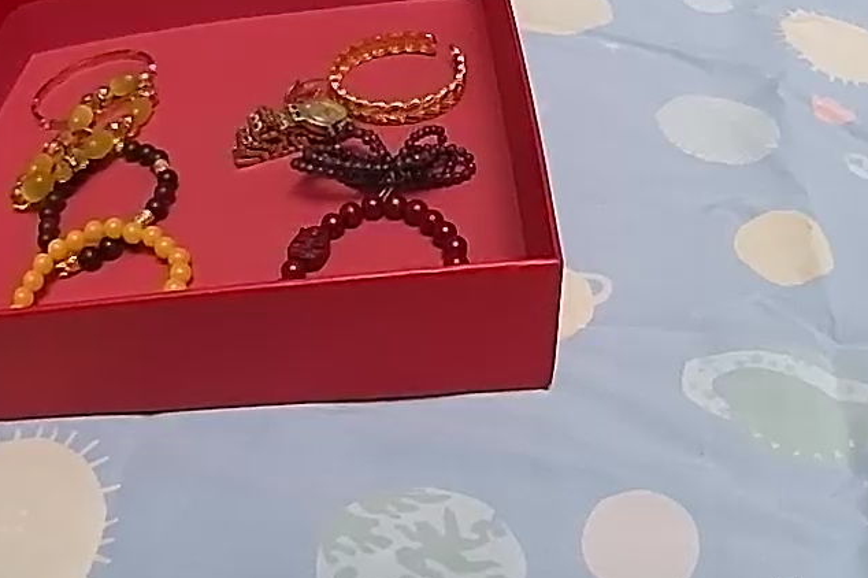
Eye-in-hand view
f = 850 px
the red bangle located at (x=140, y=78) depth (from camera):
35.0 cm.
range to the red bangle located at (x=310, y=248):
27.2 cm.
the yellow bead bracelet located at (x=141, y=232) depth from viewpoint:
28.2 cm.
